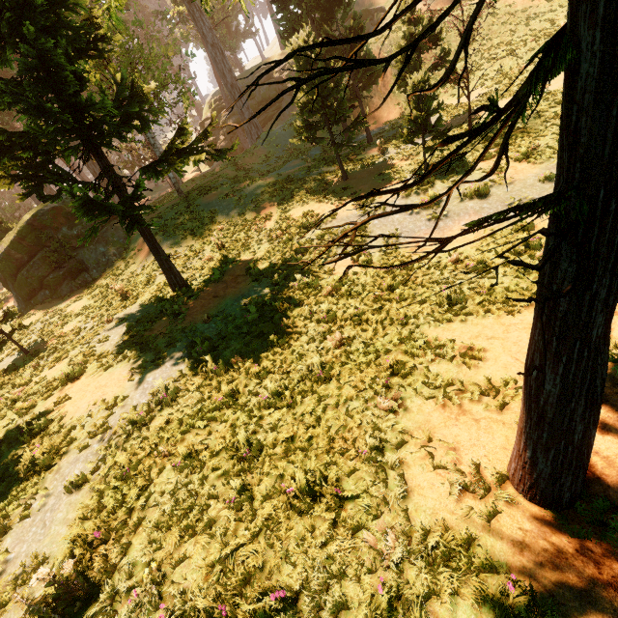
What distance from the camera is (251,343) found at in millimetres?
8969

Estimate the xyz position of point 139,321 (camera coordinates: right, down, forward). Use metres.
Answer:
(-6.51, 0.46, 11.88)

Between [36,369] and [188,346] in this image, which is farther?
[36,369]

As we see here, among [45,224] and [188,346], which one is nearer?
[188,346]

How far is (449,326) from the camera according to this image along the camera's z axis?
739 centimetres

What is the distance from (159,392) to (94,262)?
16387 millimetres

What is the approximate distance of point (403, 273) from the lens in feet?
32.2

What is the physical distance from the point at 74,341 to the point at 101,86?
10.1 meters

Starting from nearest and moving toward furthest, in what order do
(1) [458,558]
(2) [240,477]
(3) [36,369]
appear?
1. (1) [458,558]
2. (2) [240,477]
3. (3) [36,369]

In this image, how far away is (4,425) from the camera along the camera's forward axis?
29.2 feet

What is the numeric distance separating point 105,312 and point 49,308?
727 cm

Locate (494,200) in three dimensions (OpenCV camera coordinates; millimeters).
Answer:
(6274, -3667, 10430)

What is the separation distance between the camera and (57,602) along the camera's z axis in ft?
13.9

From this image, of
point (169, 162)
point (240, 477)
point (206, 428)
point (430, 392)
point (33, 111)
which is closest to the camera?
point (240, 477)

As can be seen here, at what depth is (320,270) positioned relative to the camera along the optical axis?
38.7 ft

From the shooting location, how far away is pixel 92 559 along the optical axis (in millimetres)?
4742

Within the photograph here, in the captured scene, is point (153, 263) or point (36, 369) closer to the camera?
point (36, 369)

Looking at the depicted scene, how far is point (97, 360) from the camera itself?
406 inches

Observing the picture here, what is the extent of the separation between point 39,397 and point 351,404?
9758mm

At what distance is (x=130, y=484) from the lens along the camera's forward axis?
5621mm

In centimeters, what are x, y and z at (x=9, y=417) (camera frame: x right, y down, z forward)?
(-889, 322, 916)

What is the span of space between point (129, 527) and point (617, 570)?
253 inches

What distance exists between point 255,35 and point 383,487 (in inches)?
2728
